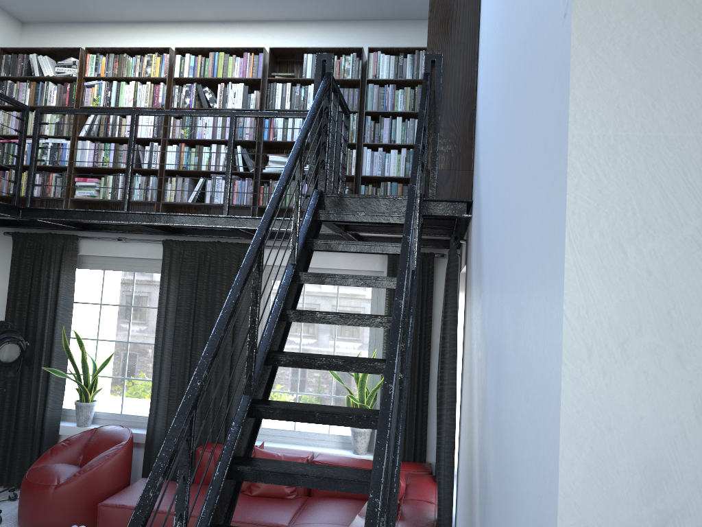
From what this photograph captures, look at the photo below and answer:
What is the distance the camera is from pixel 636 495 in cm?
71

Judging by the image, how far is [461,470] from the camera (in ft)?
10.5

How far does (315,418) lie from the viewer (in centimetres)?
226

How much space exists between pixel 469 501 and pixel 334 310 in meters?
3.31

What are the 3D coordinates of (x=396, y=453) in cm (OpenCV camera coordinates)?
(15, 72, 205)

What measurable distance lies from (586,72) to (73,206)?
18.6 ft

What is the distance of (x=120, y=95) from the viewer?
5667 mm

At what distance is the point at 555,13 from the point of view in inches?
35.6

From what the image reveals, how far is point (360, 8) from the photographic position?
5441 millimetres

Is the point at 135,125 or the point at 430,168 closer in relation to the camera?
the point at 430,168

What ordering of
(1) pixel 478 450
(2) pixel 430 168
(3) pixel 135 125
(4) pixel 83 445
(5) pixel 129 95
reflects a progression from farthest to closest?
(5) pixel 129 95 → (4) pixel 83 445 → (3) pixel 135 125 → (2) pixel 430 168 → (1) pixel 478 450

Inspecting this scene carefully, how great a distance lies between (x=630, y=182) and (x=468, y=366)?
2.31 metres

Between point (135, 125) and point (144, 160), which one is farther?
point (144, 160)

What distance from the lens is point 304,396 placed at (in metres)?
5.54

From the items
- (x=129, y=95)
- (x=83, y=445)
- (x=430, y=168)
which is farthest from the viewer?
(x=129, y=95)

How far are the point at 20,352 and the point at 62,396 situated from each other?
0.74 m

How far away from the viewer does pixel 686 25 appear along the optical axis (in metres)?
0.76

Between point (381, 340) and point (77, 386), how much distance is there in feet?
9.85

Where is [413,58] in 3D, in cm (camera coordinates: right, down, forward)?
(55, -157, 530)

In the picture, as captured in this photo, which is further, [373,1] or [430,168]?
[373,1]

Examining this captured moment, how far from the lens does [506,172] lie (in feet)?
5.04

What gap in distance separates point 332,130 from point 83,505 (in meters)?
3.43

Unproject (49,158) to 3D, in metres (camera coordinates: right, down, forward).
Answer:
(-2.83, -0.75, 5.70)
